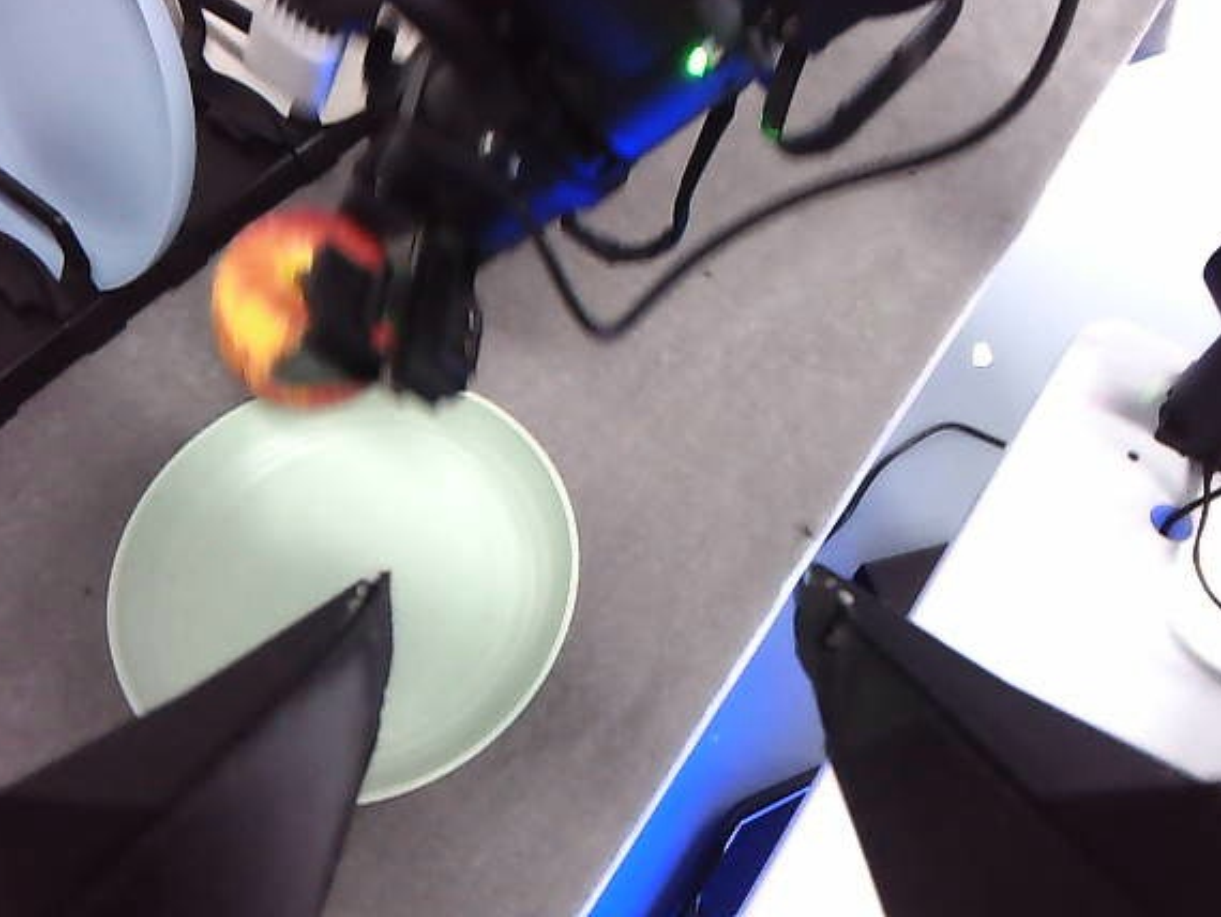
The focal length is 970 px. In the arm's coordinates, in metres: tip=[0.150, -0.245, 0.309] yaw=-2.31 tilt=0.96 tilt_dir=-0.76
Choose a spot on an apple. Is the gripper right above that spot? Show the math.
Apple: pixel (298, 307)
Where the gripper would land: (580, 912)
Offset right in the picture: about -0.106 m
Offset up in the picture: about 0.180 m
Picture right, in the arm's axes = (cos(yaw), sin(yaw)) = (cos(-2.31), sin(-2.31)) = (-0.674, -0.739)
Picture up, in the arm's axes = (-sin(yaw), cos(yaw)) = (0.739, -0.674)
Move = offset right * picture right + offset up * picture up = -0.106 * (-0.674, -0.739) + 0.180 * (0.739, -0.674) = (0.204, -0.043) m
Goal = tip + move = (0.150, -0.245) + (0.204, -0.043) = (0.354, -0.288) m
Distance to move = sqrt(0.204^2 + (-0.043)^2) = 0.208 m
Lined up (within 0.02 m)? 0.208 >= 0.02, so no
